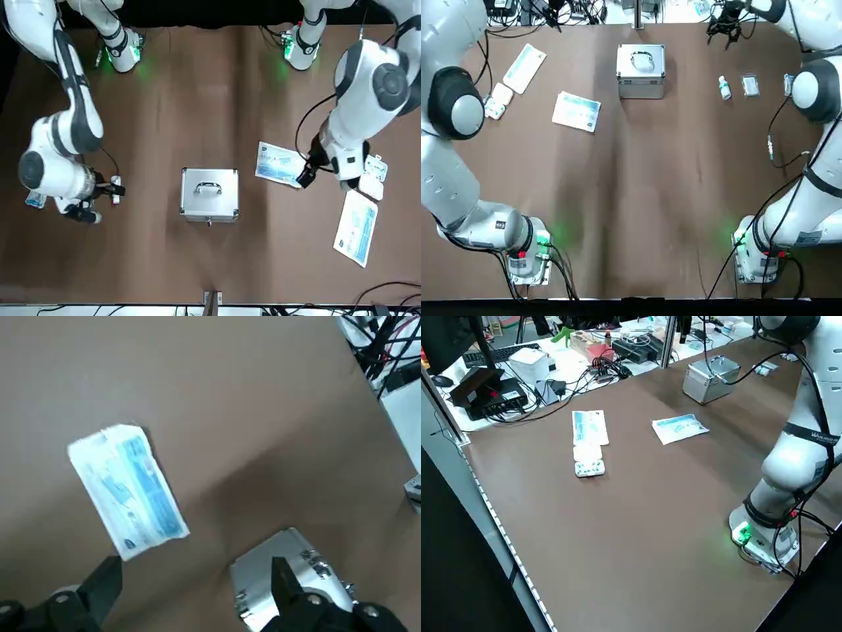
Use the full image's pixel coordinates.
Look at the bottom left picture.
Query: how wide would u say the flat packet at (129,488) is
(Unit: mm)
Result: roughly 145 millimeters
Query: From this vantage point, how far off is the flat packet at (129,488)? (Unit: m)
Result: roughly 0.476 meters
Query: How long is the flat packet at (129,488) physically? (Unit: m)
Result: roughly 0.244 meters
